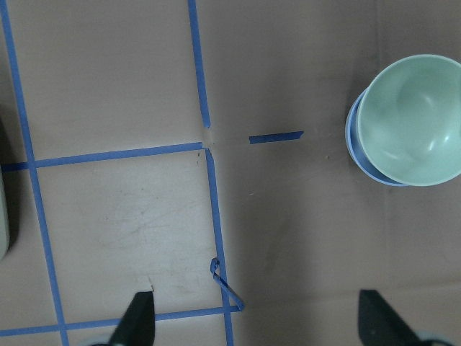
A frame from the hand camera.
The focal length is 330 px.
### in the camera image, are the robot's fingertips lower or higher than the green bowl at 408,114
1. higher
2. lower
2.

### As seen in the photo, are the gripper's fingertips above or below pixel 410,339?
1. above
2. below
1.

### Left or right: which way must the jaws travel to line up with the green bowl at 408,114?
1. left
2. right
2.

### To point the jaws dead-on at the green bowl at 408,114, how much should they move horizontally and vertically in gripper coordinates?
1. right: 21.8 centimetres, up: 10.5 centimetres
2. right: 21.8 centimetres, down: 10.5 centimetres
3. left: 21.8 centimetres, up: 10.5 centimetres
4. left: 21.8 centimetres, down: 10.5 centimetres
1.

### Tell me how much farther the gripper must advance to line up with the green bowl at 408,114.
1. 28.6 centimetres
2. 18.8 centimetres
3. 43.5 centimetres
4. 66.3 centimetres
1.

